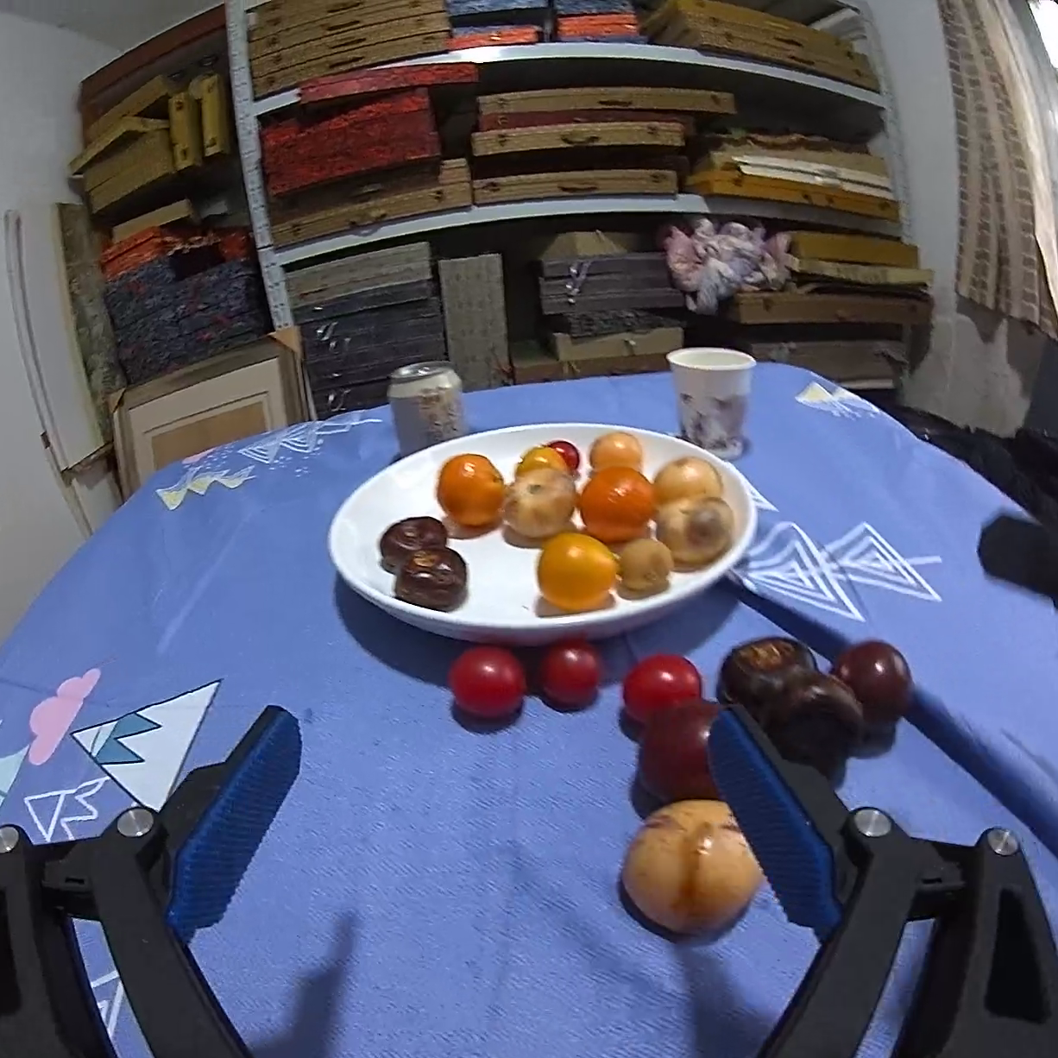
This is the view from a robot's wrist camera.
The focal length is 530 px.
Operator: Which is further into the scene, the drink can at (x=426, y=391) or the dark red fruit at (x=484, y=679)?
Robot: drink can
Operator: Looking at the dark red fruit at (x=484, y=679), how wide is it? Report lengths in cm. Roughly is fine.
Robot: 3
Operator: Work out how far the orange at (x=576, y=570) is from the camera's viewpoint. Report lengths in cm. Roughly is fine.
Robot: 24
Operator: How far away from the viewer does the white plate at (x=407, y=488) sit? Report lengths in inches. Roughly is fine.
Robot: 15
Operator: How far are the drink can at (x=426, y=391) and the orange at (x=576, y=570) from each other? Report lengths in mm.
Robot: 252
